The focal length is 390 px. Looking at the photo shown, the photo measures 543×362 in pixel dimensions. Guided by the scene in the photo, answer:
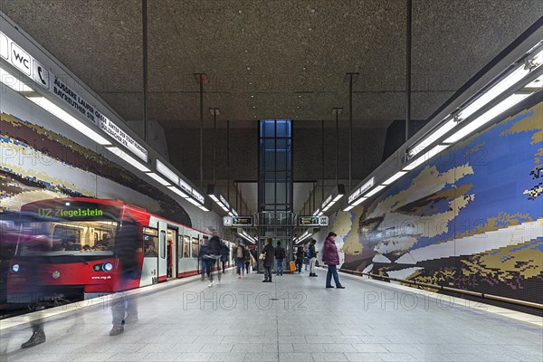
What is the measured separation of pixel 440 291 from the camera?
8.60 metres

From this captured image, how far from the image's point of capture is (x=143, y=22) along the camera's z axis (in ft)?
18.5

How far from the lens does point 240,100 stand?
959 cm

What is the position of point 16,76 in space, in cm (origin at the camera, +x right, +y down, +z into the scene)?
(-199, -81, 307)

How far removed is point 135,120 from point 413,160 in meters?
8.28

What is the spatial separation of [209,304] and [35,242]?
354 centimetres

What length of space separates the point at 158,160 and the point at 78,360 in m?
3.79

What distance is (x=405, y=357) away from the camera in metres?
3.57

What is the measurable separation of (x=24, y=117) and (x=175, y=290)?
5.44 meters

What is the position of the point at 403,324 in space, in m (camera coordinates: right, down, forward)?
(1.70, 1.85, 5.07)

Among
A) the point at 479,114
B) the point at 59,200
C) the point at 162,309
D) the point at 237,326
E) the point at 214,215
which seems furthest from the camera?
the point at 214,215

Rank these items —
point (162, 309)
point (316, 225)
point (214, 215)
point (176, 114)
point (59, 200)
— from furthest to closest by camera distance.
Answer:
point (214, 215) > point (316, 225) > point (176, 114) > point (59, 200) > point (162, 309)

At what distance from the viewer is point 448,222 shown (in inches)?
326

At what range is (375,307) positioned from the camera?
6.58 meters

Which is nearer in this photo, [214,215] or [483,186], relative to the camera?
[483,186]

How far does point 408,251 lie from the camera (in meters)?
10.8

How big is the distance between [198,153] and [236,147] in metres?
1.81

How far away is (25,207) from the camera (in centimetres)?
680

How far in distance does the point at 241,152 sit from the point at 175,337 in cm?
1478

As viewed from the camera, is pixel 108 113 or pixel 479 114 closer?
pixel 479 114

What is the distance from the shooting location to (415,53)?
23.5 ft

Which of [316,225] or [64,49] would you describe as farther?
[316,225]

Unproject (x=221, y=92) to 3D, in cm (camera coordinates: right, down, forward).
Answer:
(-115, -202, 902)
